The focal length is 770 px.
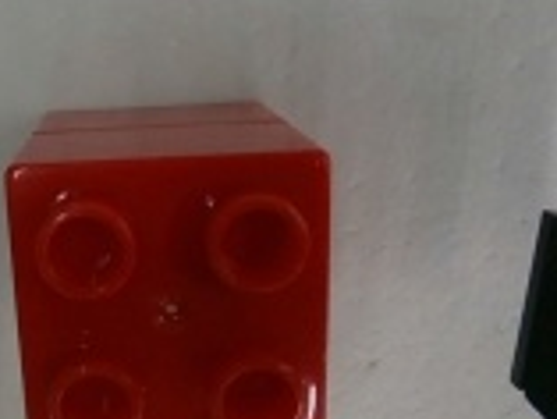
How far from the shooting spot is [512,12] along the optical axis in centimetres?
11.9

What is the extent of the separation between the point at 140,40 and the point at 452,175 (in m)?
0.050

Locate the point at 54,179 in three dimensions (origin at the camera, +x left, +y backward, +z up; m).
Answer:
(0.021, -0.071, 0.003)

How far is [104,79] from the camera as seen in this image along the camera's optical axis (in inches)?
4.26

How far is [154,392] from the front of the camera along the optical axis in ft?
0.254

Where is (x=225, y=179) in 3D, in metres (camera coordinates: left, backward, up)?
(0.005, -0.074, 0.003)

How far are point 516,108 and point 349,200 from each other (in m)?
0.027

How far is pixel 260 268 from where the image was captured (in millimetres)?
75

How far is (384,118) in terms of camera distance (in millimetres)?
119

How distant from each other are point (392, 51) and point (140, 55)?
36 millimetres

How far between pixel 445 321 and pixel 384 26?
0.046 meters

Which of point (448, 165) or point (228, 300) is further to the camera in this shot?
point (448, 165)

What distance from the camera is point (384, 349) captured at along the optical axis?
12.7 cm

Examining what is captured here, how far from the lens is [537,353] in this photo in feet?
0.327

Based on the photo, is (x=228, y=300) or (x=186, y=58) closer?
(x=228, y=300)

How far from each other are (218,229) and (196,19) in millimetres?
47

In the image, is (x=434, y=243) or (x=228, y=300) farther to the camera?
(x=434, y=243)

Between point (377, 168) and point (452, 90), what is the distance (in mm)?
15

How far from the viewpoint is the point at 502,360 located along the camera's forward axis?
0.433 ft

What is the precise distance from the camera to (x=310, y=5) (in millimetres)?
113

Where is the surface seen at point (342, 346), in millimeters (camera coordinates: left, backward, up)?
(-9, -126, -21)
